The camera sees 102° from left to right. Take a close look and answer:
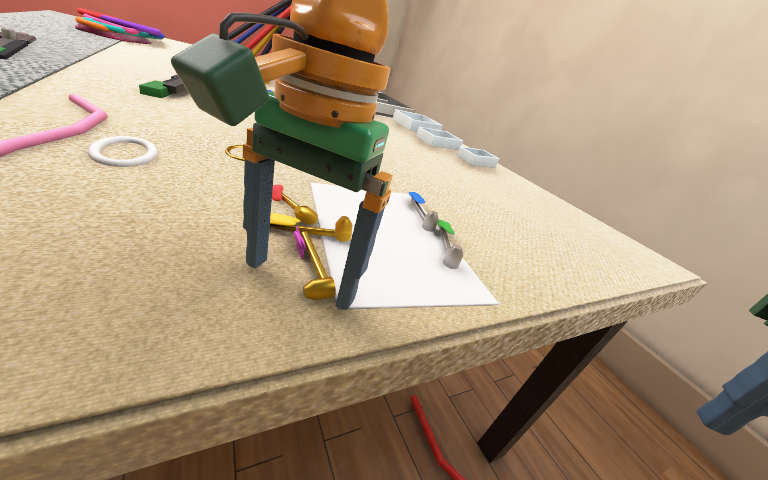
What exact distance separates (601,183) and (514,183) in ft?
3.007

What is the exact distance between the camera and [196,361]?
0.665ft

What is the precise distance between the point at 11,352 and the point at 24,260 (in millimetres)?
93

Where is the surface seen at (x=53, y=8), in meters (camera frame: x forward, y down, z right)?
(1.901, -1.421, -2.029)

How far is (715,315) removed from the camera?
3.641 feet

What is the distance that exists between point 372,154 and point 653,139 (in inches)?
61.51

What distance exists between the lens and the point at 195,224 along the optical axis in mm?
324

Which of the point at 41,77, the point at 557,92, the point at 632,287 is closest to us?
the point at 632,287

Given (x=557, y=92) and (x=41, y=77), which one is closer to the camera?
(x=41, y=77)

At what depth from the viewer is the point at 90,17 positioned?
1.103m

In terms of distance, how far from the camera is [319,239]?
358mm

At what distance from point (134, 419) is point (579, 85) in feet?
6.265

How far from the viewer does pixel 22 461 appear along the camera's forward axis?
0.151m

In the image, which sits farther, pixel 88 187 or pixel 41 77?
pixel 41 77

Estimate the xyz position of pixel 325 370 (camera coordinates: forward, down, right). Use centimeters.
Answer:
(22.6, 9.5, -4.3)

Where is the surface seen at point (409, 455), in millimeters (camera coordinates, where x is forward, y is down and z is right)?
(872, 607, 72)

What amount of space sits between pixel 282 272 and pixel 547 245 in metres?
0.426

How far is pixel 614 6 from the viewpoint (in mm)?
1359

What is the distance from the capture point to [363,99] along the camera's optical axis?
0.180m

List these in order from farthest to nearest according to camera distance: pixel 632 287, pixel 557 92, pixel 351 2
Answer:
pixel 557 92 → pixel 632 287 → pixel 351 2

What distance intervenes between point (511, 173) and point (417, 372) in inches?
30.07

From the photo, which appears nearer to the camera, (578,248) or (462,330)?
(462,330)

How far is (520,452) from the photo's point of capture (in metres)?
0.959
